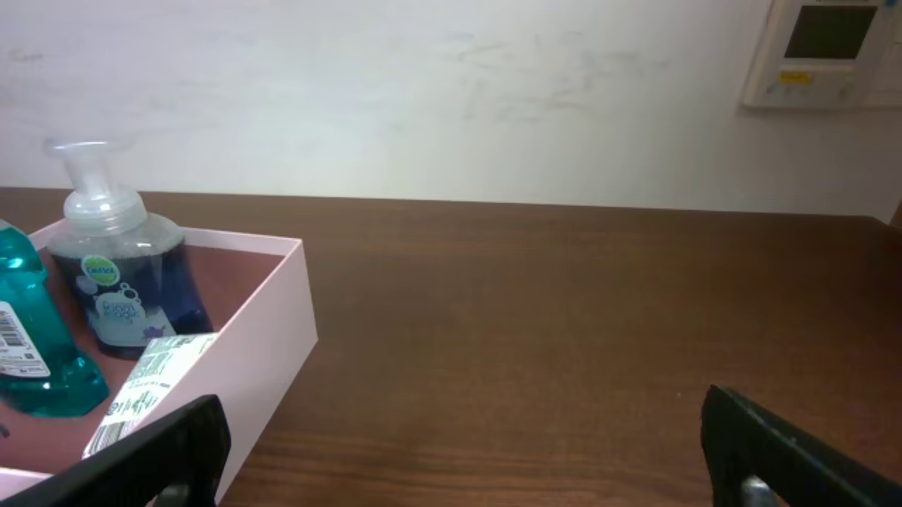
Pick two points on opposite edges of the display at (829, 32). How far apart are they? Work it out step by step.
Actual size ≈ 7.8 cm
Edge pixels: (792, 32), (867, 32)
Size in pixels = 867 - 792 = 75 px
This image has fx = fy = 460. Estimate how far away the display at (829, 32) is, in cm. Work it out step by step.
Depth = focal length * actual size / size in pixels = 460 * 7.8 / 75 = 47.8 cm
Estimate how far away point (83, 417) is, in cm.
29.6
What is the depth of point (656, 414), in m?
0.31
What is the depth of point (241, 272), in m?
0.34
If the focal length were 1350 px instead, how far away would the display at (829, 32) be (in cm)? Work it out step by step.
Depth = focal length * actual size / size in pixels = 1350 * 7.8 / 75 = 140.4 cm
